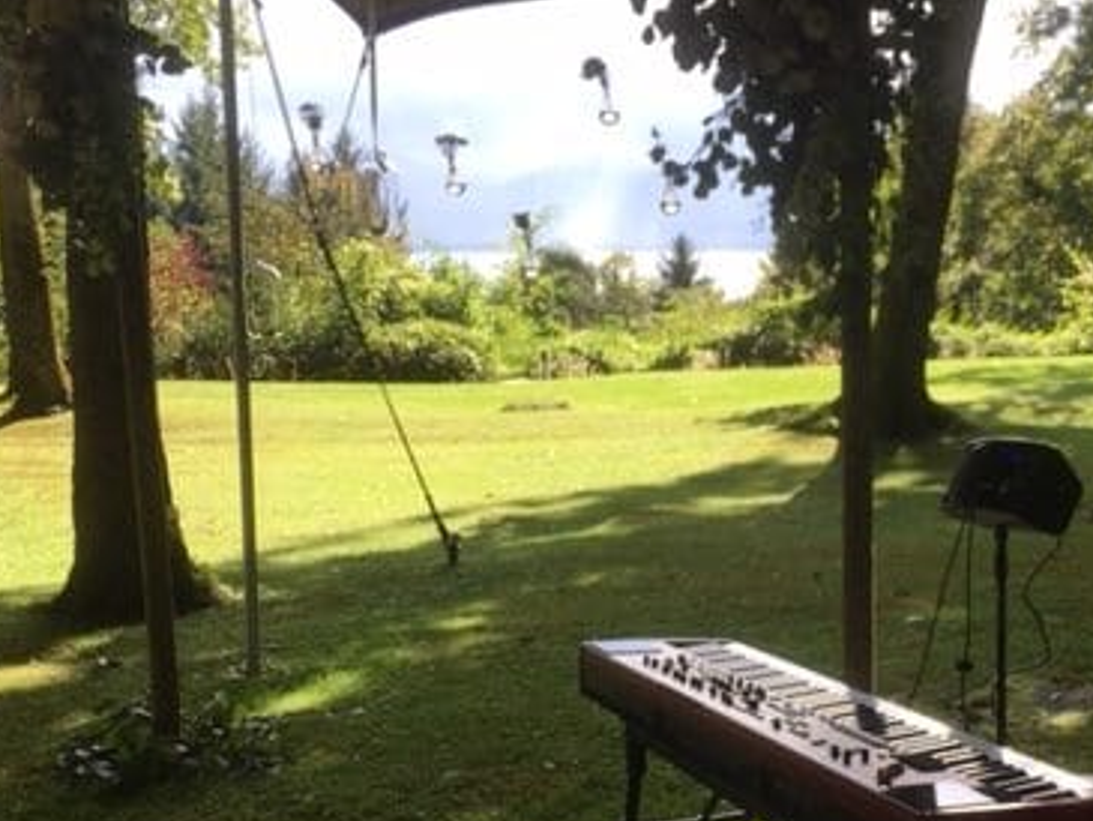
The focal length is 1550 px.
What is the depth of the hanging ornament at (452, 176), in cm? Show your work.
Edge pixels: (447, 131), (461, 195)
Real size ≈ 25.0 cm
Size in the image = √((461 − 447)² + (195 − 131)²) = 66 px
Depth = focal length × real size ÷ size in the image = 1550 × 25.0 ÷ 66 = 587.1 cm
